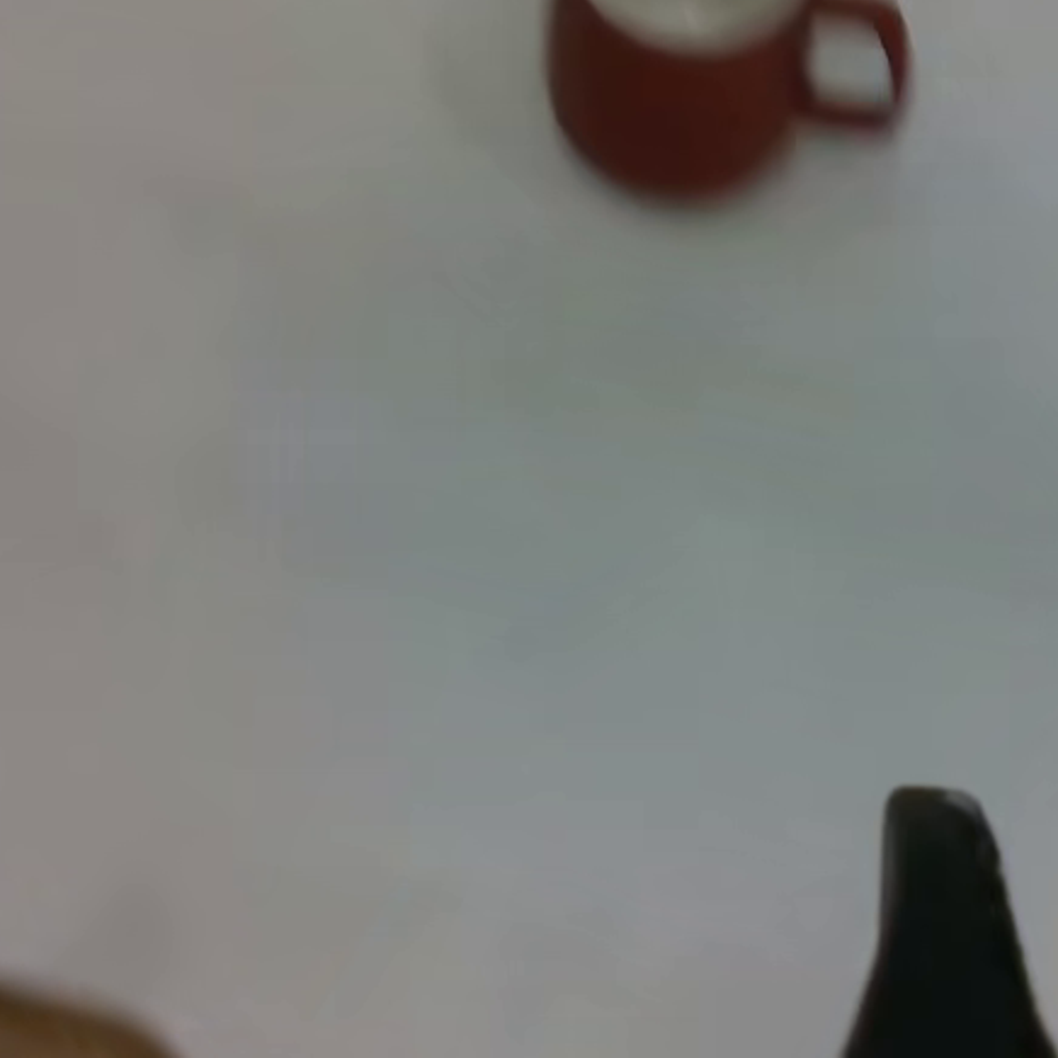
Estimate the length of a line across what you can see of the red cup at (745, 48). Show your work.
True size ~ 11.8 cm
Endpoints: (547, 48), (908, 48)
Apparent size = 908 - 547 = 361 px
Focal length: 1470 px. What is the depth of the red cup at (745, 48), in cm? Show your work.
Distance = focal length * true size / apparent size = 1470 * 11.8 / 361 = 48.0 cm
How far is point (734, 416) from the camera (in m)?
0.483
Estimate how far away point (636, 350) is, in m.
0.491
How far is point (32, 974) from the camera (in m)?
0.411
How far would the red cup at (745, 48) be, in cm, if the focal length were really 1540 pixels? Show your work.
Distance = focal length * true size / apparent size = 1540 * 11.8 / 361 = 50.3 cm
